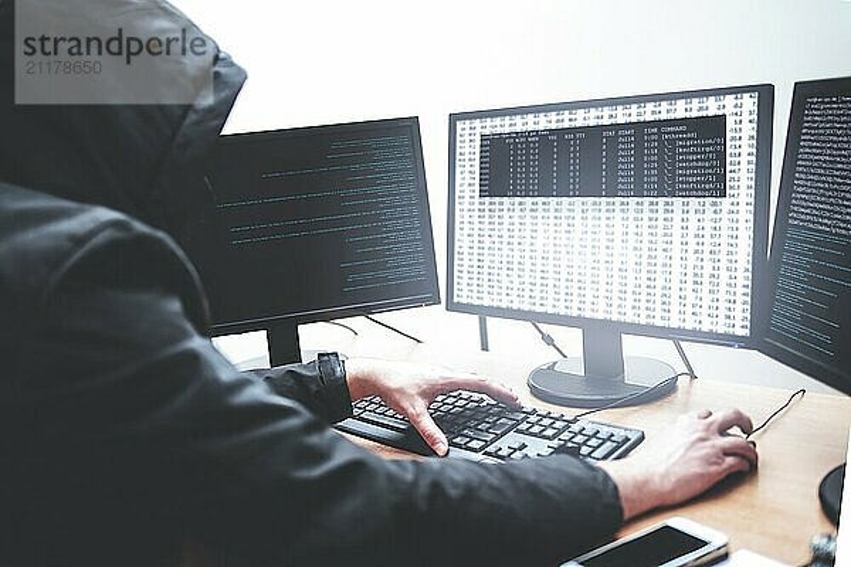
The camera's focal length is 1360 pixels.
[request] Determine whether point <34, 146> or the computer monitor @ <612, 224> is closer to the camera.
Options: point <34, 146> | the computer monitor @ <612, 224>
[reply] point <34, 146>
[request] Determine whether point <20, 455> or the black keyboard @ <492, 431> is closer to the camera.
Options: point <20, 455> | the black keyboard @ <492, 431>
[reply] point <20, 455>
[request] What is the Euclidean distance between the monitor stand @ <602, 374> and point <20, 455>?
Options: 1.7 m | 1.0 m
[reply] 1.0 m
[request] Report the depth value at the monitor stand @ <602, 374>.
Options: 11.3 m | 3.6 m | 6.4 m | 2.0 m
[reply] 2.0 m
